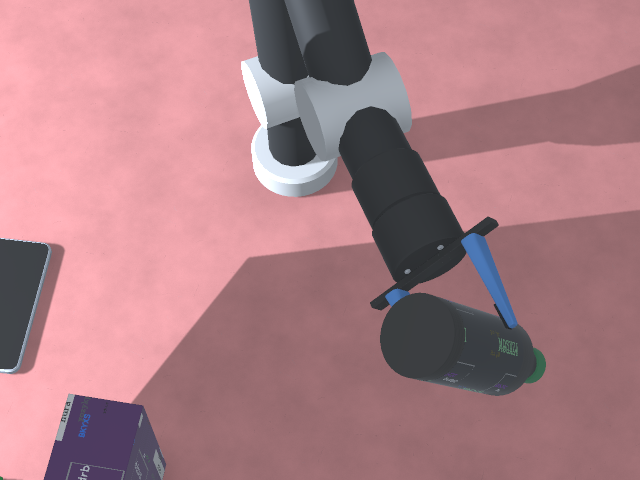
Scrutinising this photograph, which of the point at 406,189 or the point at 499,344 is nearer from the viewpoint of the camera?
the point at 499,344

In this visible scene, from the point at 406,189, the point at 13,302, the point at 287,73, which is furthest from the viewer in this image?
the point at 13,302

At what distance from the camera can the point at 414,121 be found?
141.5cm

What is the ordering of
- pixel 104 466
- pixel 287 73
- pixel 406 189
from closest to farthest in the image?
pixel 406 189 → pixel 104 466 → pixel 287 73

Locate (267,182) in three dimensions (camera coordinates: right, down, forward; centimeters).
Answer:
(-5.8, -6.3, 135.8)

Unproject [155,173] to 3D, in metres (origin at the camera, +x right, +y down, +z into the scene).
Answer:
(-0.185, -0.075, 1.387)

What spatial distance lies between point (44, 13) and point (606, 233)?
28.27 inches

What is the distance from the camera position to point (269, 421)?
4.076 feet

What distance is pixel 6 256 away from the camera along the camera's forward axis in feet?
4.363

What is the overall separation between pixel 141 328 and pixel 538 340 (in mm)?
414

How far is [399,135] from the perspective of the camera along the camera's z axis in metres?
1.018

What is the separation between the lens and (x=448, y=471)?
3.983 feet

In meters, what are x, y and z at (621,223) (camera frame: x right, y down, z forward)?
(0.329, -0.018, 1.346)

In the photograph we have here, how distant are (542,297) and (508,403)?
0.417 ft

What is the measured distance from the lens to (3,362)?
1270 millimetres

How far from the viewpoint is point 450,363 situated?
33.85 inches

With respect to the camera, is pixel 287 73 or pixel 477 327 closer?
pixel 477 327

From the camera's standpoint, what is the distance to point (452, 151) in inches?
54.90

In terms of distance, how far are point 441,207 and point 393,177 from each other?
46 millimetres

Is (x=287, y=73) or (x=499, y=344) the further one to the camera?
(x=287, y=73)

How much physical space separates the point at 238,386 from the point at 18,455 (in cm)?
22.9

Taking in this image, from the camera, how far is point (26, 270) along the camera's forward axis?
132.1cm

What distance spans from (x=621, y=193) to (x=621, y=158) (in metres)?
0.046
